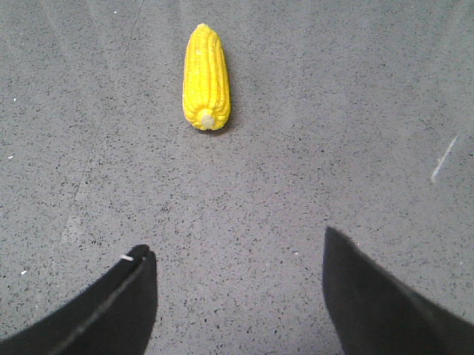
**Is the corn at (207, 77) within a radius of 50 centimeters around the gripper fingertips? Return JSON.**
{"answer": true}

